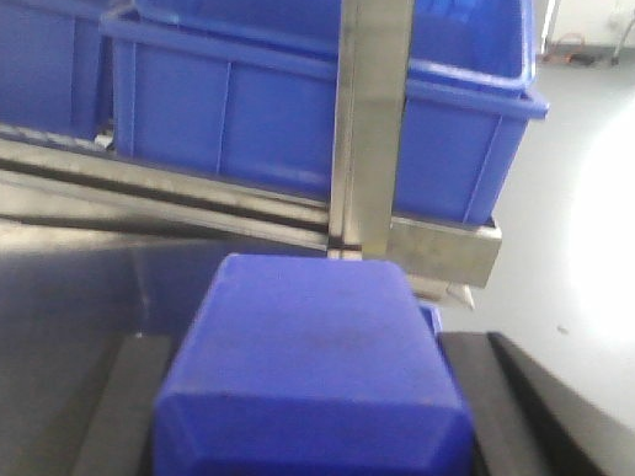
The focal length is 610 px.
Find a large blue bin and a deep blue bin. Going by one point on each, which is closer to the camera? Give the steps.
Large blue bin: at (213, 106), depth ≈ 64.3 cm
Deep blue bin: at (311, 408), depth ≈ 7.7 cm
Depths: 7.7 < 64.3
Closer to the camera: deep blue bin
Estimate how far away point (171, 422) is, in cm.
7.6
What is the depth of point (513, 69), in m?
0.649
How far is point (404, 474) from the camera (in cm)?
7.2
